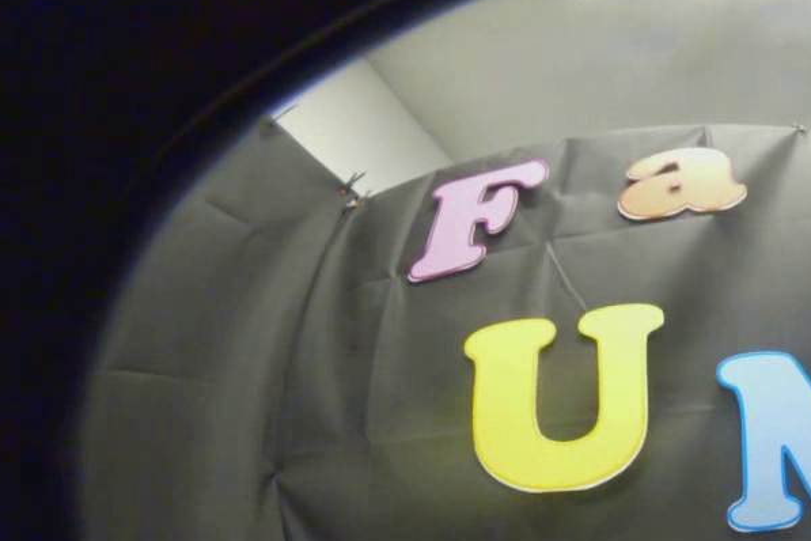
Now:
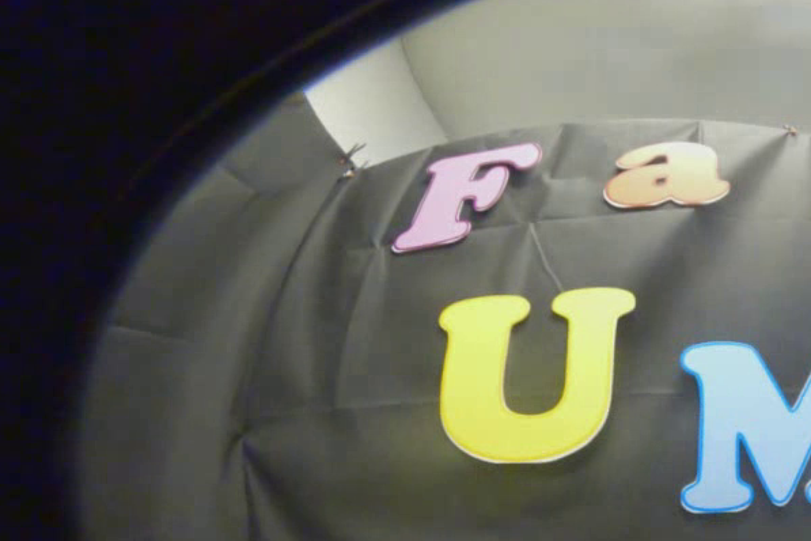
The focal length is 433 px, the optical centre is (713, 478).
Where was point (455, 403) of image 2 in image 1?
[488, 432]
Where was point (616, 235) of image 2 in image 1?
[635, 249]
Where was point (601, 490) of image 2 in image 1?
[645, 513]
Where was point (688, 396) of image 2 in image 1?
[727, 411]
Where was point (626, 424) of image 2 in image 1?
[666, 444]
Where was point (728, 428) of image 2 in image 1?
[772, 441]
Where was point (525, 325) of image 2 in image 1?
[552, 348]
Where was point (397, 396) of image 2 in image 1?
[429, 428]
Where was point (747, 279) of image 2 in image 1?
[776, 284]
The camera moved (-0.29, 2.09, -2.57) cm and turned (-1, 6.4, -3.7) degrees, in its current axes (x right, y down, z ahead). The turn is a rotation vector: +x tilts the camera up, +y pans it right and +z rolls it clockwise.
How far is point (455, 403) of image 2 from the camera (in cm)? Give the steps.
Match in image 1: (488, 432)
Lens distortion: too large to triangulate
Depth by eye ≈ 64.2 cm
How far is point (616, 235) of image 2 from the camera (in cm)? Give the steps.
Match in image 1: (635, 249)
Lens distortion: too large to triangulate
Depth by eye ≈ 71.4 cm
